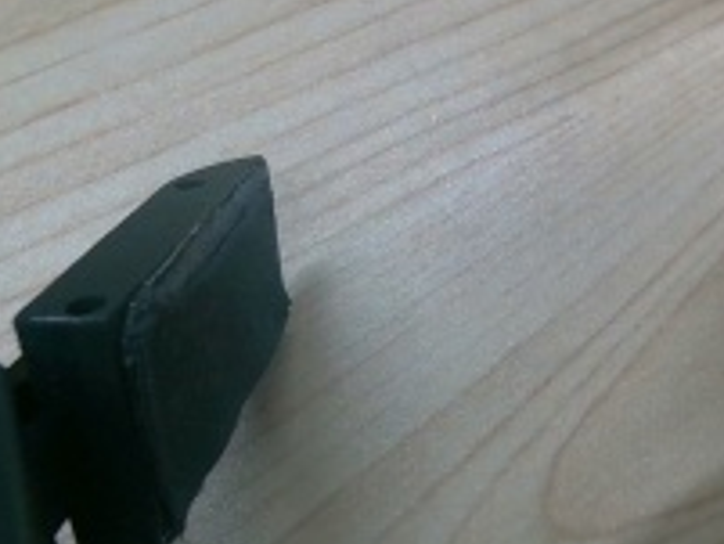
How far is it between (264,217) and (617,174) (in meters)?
0.051

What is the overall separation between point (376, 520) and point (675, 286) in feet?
0.161

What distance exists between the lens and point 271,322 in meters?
0.102

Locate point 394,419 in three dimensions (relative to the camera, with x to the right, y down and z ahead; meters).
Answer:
(0.005, 0.019, 0.102)

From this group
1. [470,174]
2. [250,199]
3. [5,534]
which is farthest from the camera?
[470,174]

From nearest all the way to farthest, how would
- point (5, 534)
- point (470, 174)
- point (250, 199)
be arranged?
point (5, 534) → point (250, 199) → point (470, 174)

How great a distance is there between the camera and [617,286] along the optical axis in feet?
0.337

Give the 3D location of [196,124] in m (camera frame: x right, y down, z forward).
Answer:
(-0.024, -0.022, 0.122)

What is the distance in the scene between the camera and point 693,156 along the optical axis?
0.107m

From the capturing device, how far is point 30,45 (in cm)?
13.2

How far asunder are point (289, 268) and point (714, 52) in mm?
72

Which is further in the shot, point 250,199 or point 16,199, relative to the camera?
point 16,199

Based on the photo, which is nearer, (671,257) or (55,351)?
(55,351)

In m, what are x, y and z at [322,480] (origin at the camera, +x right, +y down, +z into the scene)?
(-0.004, 0.026, 0.101)

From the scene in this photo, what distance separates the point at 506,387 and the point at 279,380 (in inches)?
1.16

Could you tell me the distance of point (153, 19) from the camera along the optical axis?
13.1 centimetres

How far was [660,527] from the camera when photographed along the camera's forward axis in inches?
3.59

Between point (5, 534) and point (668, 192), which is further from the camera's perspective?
point (668, 192)

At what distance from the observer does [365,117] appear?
118mm

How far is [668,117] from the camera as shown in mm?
110

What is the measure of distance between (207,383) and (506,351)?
0.134ft

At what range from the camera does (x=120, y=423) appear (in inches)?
2.73
